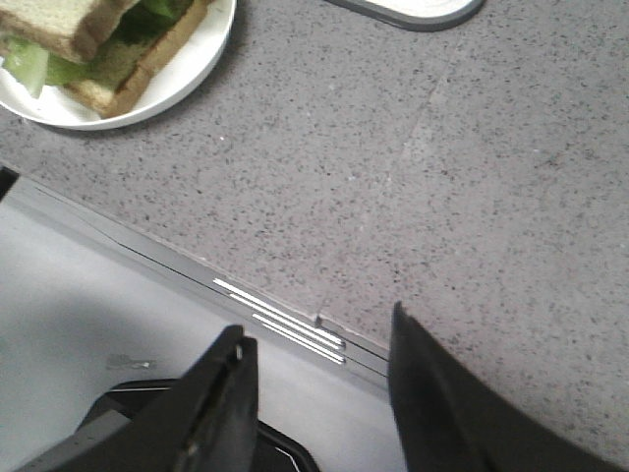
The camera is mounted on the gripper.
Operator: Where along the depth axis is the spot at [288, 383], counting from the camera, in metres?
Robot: 1.113 metres.
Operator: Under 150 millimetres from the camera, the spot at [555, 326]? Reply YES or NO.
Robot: NO.
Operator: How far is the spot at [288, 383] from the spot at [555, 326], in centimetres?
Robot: 92.8 centimetres.
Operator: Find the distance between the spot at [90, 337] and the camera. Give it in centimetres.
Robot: 116.7 centimetres.
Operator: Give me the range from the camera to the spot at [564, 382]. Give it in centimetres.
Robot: 24.9 centimetres.
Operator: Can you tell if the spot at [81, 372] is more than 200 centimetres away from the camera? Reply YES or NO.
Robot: NO.
